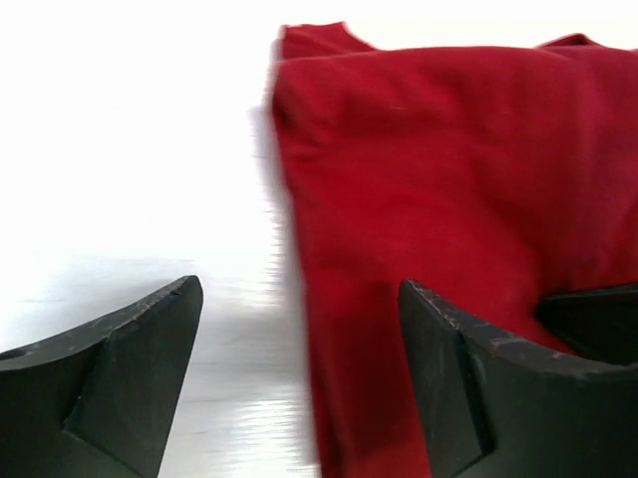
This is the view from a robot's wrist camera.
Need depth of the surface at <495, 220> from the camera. 7.3 in from the camera.
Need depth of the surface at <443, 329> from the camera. 3.8 in from the camera.
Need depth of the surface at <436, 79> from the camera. 6.4 in from the camera.
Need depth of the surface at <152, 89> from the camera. 6.9 in from the camera.
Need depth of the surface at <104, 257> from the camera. 6.5 in from the camera.
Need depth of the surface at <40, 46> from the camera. 6.5 in from the camera.
